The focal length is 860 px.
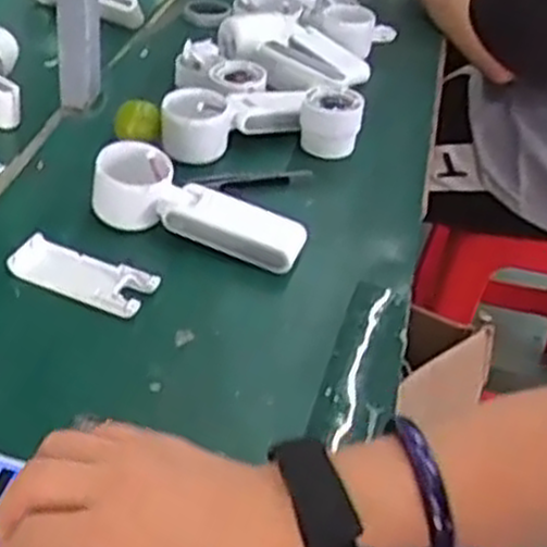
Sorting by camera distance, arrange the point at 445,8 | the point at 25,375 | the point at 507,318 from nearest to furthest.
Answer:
the point at 25,375
the point at 445,8
the point at 507,318

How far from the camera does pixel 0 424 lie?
51.4cm

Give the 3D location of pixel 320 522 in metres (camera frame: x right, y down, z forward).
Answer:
(0.019, 0.102, 0.366)

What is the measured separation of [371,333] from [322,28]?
0.460 m

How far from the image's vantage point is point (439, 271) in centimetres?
167.1

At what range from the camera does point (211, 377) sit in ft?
1.838

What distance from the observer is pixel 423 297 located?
1.739 m

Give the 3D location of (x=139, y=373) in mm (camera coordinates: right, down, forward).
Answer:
(-87, 64, 558)

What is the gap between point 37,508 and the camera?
385 mm

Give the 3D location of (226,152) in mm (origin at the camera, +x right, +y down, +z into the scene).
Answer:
(-41, -106, 752)

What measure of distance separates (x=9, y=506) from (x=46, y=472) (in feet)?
0.075

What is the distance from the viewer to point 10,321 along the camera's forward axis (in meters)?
0.580

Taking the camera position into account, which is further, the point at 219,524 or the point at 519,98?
the point at 519,98

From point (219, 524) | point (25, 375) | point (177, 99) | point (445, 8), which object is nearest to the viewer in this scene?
point (219, 524)

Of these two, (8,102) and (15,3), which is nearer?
(8,102)

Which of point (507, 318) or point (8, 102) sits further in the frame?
point (507, 318)

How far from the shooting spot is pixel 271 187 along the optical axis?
0.726 metres

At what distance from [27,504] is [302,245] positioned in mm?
314

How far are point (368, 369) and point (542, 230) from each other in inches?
26.45

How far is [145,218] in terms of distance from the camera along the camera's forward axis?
66.0 cm

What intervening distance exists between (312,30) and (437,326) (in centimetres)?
40.9

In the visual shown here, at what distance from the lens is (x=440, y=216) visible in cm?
119.1

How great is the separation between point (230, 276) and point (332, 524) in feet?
0.981
